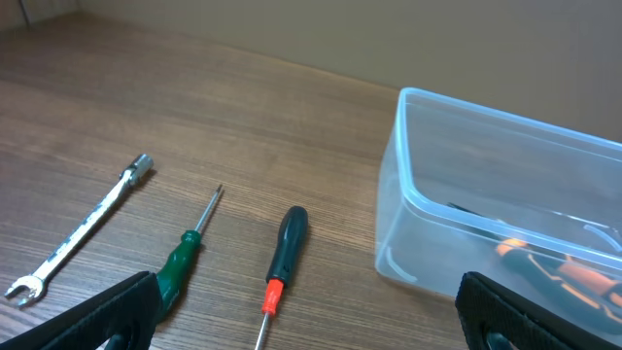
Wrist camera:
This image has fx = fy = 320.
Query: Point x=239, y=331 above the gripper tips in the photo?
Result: No
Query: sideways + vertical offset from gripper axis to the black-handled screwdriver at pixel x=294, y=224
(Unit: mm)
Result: 14 millimetres left, then 83 millimetres down
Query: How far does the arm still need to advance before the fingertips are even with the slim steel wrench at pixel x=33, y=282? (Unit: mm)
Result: 82 millimetres
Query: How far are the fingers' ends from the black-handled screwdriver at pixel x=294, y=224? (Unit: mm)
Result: 174 millimetres
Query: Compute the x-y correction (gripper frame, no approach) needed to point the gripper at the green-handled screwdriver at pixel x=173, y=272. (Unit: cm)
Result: 9.6 centimetres left, then 8.6 centimetres down
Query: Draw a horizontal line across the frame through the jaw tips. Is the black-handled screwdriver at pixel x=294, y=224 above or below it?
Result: Above
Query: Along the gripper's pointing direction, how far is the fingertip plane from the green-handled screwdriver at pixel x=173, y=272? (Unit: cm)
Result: 9.7 centimetres
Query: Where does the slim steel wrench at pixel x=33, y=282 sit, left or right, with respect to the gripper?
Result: Left
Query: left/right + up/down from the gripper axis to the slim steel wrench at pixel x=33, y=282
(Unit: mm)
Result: 182 millimetres left, then 81 millimetres down
